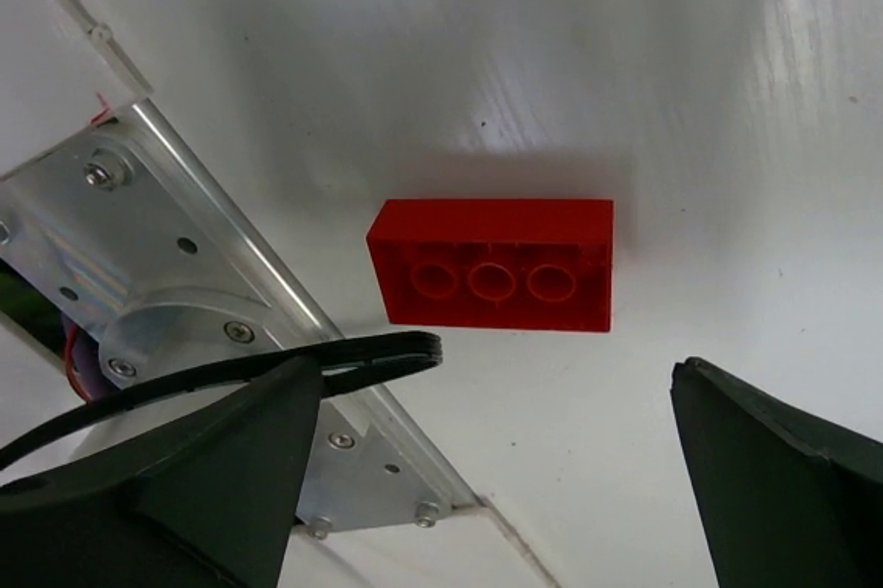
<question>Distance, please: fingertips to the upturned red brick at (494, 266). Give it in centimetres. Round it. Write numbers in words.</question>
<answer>three centimetres</answer>
